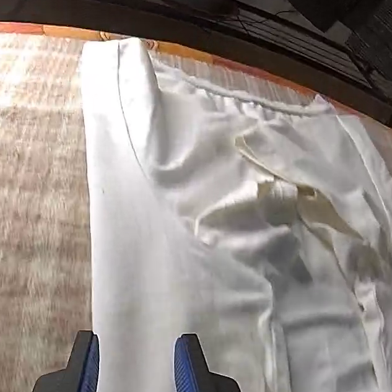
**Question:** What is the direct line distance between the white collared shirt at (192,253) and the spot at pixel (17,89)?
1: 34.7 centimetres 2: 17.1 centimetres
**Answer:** 2

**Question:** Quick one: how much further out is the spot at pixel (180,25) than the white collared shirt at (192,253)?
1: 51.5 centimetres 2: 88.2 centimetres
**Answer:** 1

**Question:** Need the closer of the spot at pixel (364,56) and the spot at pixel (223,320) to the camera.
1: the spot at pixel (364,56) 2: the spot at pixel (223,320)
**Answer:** 2

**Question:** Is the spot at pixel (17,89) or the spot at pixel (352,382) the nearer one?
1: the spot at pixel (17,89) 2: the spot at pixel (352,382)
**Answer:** 2

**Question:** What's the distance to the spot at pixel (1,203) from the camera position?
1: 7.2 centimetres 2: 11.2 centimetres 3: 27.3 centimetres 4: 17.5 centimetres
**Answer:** 4

